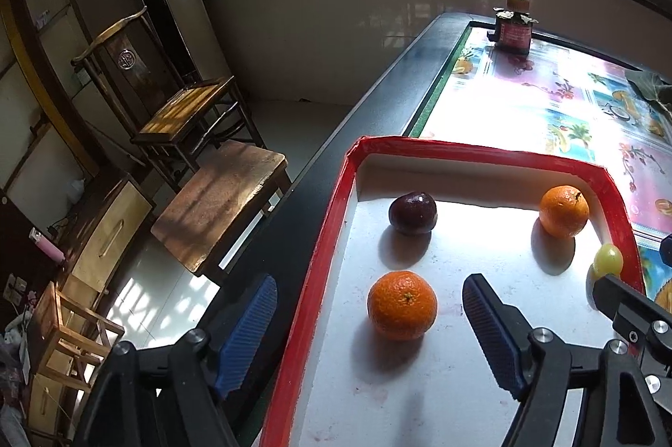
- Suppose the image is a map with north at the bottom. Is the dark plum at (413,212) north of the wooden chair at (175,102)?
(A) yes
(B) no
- (A)
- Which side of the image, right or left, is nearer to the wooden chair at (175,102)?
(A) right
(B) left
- (B)
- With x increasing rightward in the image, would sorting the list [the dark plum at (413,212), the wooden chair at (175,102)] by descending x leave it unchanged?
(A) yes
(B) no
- (A)
